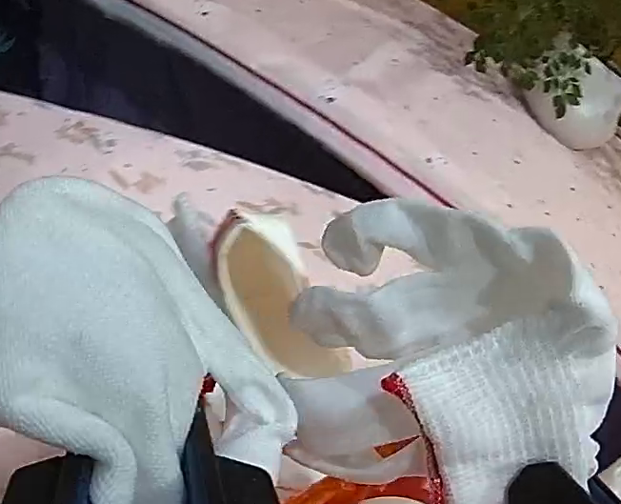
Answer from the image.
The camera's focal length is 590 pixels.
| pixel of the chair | not in view |
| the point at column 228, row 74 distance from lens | 51.1 centimeters |
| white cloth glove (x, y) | column 71, row 332 |
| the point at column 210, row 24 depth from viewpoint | 51.7 centimeters |
